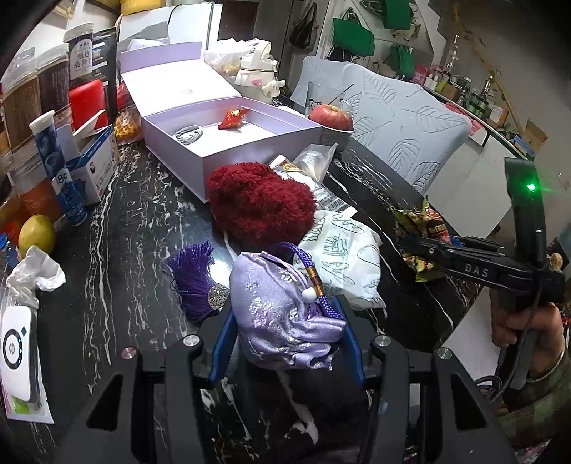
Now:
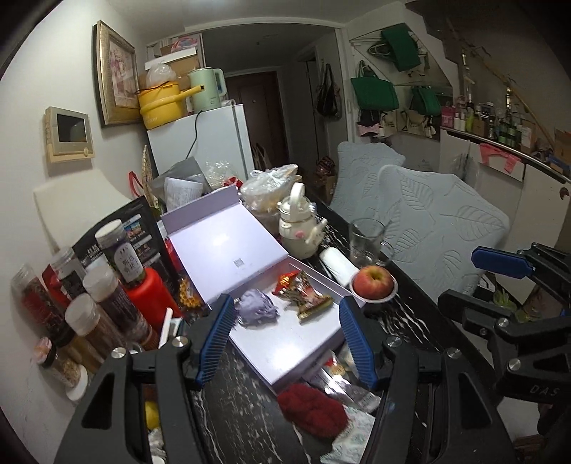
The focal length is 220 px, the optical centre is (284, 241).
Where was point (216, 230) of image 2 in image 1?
[171, 71]
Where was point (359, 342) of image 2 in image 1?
on the gripper
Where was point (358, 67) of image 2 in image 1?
[345, 12]
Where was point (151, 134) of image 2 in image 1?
[125, 19]
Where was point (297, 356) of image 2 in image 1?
hidden
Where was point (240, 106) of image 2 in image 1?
[219, 6]
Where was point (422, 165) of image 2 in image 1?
hidden
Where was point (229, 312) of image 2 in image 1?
on the gripper
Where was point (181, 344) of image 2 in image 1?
on the gripper
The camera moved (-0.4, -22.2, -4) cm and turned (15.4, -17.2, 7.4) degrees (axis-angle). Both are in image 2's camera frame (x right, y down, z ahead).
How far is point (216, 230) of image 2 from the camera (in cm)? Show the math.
Match in image 1: (171, 71)
Lens distortion: too large to triangulate
Estimated depth: about 53.0 cm
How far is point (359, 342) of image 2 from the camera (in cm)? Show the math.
Match in image 1: it moves with the camera, so can't triangulate
Estimated depth: about 8.0 cm
